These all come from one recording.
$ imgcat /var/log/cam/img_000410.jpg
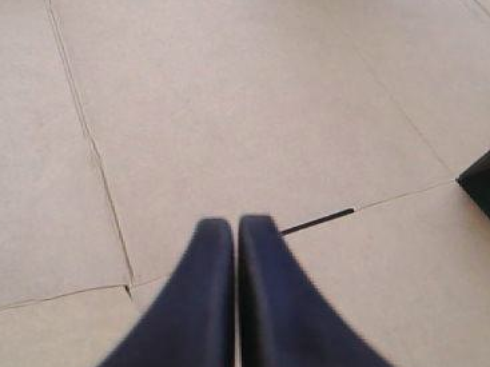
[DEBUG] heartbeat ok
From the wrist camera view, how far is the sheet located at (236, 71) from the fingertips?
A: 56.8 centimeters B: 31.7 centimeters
B
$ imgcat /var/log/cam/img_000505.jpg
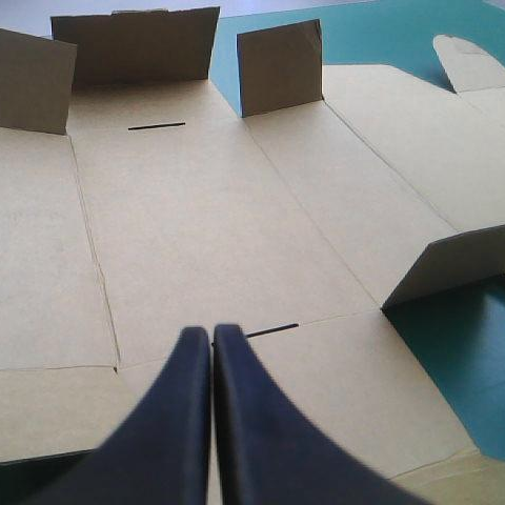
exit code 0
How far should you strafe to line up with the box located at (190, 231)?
Left by 1.2 centimeters.
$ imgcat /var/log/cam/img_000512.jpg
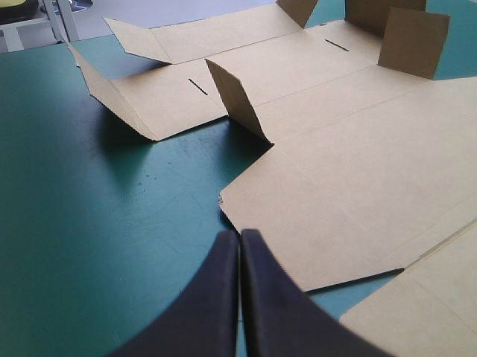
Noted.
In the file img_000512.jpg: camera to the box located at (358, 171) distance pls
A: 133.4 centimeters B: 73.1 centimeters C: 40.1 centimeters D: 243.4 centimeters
C
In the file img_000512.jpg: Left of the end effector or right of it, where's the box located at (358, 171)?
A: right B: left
A
